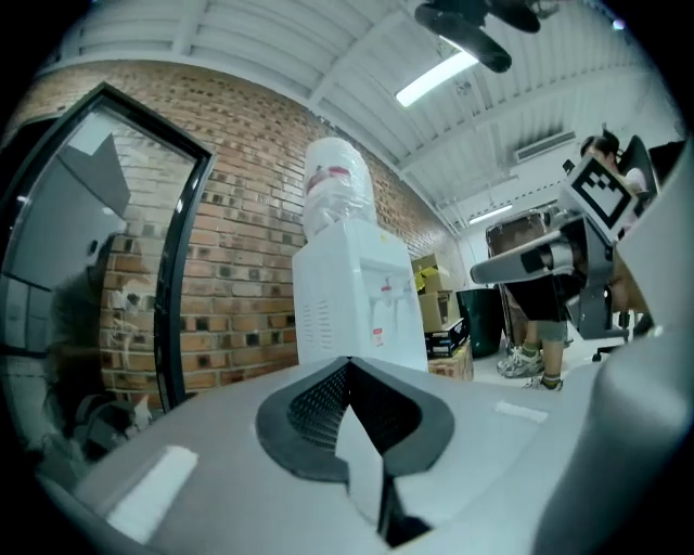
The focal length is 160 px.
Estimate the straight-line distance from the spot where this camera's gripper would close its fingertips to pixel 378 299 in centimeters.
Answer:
28.4

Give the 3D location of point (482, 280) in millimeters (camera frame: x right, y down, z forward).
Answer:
(142, 3, 142)

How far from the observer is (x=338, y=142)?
0.540 metres

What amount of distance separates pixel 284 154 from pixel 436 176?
3.237 meters

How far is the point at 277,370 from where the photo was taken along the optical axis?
53.5cm

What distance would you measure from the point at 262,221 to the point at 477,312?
5.846 ft

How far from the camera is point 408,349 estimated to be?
0.439 m

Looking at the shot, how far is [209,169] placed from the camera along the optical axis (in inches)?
11.41

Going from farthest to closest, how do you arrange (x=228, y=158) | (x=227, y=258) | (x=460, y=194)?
(x=460, y=194) > (x=228, y=158) > (x=227, y=258)

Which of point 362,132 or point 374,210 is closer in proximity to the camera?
point 374,210

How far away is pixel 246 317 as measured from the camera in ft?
1.711

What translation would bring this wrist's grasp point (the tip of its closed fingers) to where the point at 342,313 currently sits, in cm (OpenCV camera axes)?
(-1.7, 2.4, 22.7)

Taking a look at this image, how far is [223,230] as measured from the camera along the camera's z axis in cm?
52.8

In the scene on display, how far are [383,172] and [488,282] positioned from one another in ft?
6.712

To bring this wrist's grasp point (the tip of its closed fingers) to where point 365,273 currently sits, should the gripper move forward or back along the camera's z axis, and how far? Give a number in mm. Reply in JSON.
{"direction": "forward", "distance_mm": 273}

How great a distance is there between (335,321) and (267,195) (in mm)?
686

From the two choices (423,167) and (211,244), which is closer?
(211,244)

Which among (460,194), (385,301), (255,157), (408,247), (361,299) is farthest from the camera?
(460,194)

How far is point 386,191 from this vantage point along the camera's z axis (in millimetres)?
1625

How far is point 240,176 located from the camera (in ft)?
1.998

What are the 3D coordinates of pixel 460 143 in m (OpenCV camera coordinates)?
(1.960, -2.300, 2.002)

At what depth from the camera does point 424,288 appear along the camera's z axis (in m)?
0.936

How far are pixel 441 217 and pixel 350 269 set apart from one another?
13.874 ft

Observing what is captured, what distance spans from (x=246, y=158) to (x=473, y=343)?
7.258ft

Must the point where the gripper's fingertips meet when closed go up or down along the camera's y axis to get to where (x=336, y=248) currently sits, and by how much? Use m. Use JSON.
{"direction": "up", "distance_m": 0.117}

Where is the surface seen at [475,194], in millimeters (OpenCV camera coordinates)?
(3061, -1959, 3043)

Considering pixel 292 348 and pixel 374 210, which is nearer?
pixel 374 210
